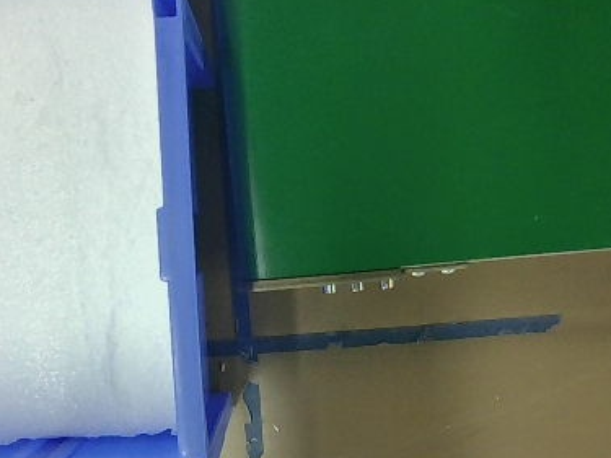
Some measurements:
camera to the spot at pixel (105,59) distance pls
about 0.426m
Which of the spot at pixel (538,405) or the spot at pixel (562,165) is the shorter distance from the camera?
the spot at pixel (562,165)
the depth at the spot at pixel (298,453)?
about 0.454m
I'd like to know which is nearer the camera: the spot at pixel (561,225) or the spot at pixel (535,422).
the spot at pixel (561,225)
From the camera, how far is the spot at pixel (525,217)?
about 0.395m
